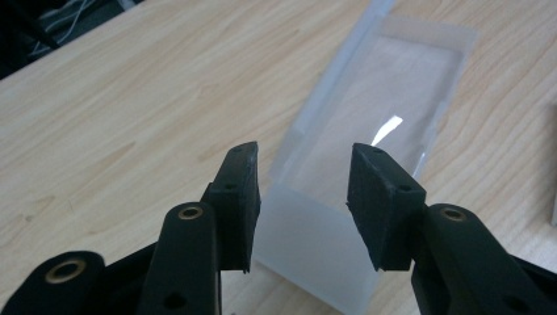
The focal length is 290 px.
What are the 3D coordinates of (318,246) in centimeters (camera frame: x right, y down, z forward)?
(2.3, 5.2, 16.7)

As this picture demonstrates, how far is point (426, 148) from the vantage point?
18.5 cm

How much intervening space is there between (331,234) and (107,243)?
150 mm

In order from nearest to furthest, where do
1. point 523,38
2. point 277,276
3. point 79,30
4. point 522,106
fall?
1. point 277,276
2. point 522,106
3. point 523,38
4. point 79,30

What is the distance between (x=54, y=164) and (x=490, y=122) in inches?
13.06

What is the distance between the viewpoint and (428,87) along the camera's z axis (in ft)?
0.683

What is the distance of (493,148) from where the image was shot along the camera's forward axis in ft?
0.580

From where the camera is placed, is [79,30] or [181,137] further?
[79,30]

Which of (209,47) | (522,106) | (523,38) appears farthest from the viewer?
(209,47)

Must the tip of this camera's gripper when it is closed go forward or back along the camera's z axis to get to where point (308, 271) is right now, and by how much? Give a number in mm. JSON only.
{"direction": "forward", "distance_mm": 48}

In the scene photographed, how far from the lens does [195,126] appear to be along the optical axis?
22.9 cm

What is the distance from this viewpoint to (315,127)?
0.207m

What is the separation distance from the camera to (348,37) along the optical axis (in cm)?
24.4

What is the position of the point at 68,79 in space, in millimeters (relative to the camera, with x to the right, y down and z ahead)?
(-215, -81, 290)

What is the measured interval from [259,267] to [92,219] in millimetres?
129

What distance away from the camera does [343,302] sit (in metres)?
0.151

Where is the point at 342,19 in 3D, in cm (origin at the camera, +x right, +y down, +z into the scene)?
(5.9, -12.8, 26.2)

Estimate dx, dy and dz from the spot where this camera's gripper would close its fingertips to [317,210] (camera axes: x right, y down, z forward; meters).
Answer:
(0.014, 0.026, 0.065)

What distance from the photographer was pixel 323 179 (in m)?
0.187

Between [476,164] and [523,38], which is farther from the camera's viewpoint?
[523,38]

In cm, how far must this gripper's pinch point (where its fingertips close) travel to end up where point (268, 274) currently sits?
8.1

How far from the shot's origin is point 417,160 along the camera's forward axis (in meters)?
0.182

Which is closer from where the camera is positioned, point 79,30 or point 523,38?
point 523,38

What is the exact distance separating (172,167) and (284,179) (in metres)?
0.086

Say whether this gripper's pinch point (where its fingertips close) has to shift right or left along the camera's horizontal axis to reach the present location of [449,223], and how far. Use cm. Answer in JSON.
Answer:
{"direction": "right", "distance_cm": 3.1}

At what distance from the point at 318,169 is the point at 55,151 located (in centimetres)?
22.5

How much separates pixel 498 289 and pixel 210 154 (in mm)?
188
